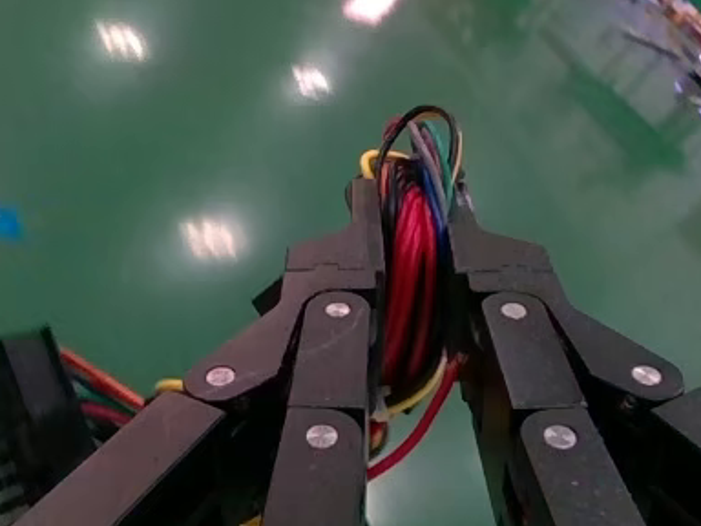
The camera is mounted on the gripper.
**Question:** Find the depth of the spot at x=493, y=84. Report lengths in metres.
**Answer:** 3.90

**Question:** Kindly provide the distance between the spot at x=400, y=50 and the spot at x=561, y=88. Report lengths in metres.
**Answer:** 1.40

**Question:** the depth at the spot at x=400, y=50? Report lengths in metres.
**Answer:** 3.53

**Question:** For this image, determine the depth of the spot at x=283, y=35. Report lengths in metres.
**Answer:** 2.95

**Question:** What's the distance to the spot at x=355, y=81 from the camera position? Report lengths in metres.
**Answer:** 3.06

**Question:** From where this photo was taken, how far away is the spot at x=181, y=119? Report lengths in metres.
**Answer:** 2.26

